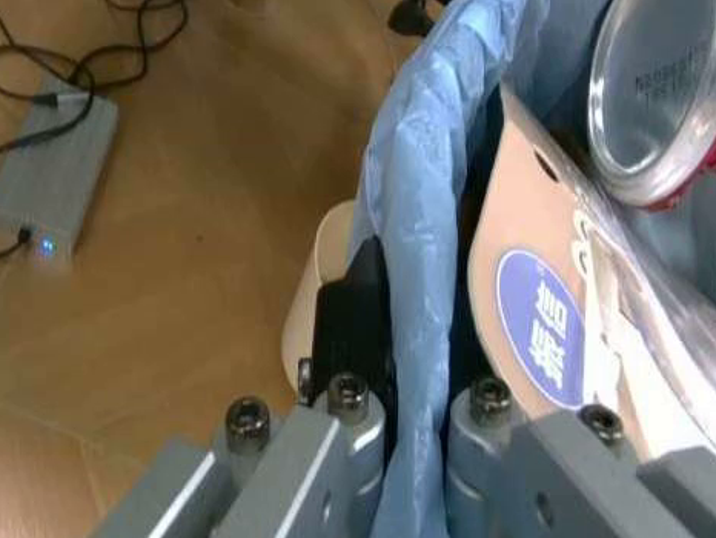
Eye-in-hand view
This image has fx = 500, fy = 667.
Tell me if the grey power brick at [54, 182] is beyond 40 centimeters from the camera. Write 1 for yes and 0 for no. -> 1
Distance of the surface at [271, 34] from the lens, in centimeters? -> Around 131.3 centimeters.
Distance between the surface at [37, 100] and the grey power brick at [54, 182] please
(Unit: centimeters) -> Around 13.8 centimeters.
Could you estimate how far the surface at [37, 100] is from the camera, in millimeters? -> Around 891 millimeters.
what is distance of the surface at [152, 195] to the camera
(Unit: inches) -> Around 38.1 inches.
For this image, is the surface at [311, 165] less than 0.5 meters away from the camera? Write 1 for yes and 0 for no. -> 0
